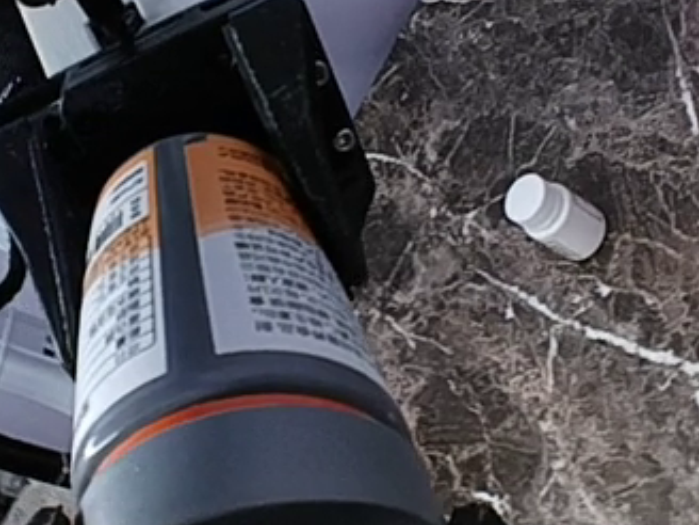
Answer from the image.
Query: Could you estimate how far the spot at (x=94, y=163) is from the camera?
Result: 0.185 m.
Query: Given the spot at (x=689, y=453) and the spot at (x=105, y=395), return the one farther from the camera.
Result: The spot at (x=689, y=453).
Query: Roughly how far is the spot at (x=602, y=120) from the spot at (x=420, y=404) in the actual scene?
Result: 0.220 m.
